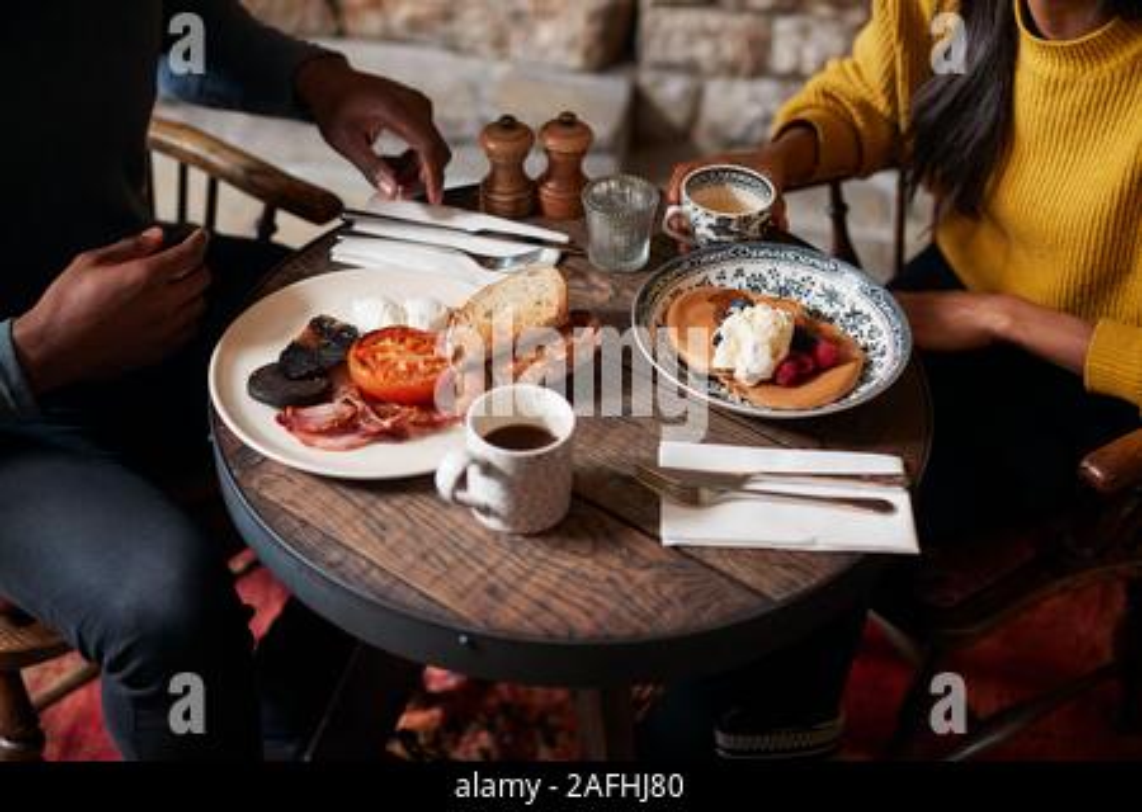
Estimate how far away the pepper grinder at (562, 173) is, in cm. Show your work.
Endpoints: (564, 111), (564, 222)
Real size ≈ 13.7 cm
Size in pixels = 222 − 111 = 111 px
Focal length ≈ 1210 px
Depth = focal length × real size ÷ size in pixels = 1210 × 13.7 ÷ 111 = 149.3 cm
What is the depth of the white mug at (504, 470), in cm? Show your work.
Endpoints: (508, 383), (508, 534)
Real size ≈ 13.4 cm
Size in pixels = 534 − 383 = 151 px
Depth = focal length × real size ÷ size in pixels = 1210 × 13.4 ÷ 151 = 107.4 cm
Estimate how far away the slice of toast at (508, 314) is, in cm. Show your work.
Endpoints: (449, 331), (568, 289)
Real size ≈ 13.6 cm
Size in pixels = √((568 − 449)² + (331 − 289)²) = 126 px
Depth = focal length × real size ÷ size in pixels = 1210 × 13.6 ÷ 126 = 130.6 cm
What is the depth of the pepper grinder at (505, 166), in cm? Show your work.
Endpoints: (507, 114), (507, 217)
Real size ≈ 12.8 cm
Size in pixels = 217 − 114 = 103 px
Depth = focal length × real size ÷ size in pixels = 1210 × 12.8 ÷ 103 = 150.4 cm
